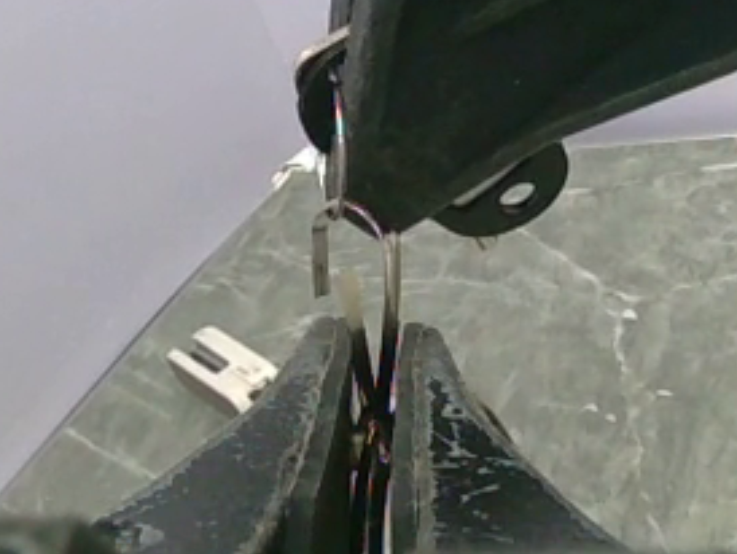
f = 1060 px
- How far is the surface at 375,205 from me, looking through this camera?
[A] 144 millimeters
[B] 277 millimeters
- A
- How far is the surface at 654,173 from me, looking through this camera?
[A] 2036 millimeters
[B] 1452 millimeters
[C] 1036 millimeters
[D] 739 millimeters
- D
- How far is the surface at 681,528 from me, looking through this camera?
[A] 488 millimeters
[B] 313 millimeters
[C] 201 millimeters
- A
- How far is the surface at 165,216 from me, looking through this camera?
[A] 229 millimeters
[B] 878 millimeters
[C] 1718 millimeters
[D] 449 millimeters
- B
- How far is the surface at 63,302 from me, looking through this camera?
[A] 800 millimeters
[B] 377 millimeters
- A
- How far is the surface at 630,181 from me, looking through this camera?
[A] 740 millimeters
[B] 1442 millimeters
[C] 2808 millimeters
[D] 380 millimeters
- A
